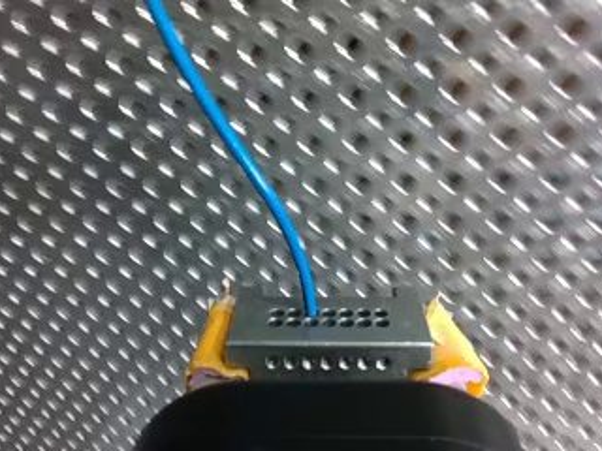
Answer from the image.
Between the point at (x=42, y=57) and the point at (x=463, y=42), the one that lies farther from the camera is the point at (x=42, y=57).
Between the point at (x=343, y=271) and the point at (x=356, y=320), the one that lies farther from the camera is the point at (x=343, y=271).
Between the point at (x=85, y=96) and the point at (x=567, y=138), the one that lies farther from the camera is the point at (x=85, y=96).
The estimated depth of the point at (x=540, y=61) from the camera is 208 millimeters.
